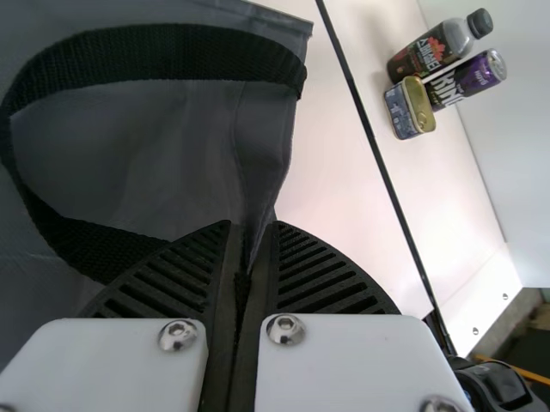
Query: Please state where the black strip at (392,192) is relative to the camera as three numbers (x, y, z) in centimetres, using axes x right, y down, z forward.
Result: 19.6, -1.3, 55.9
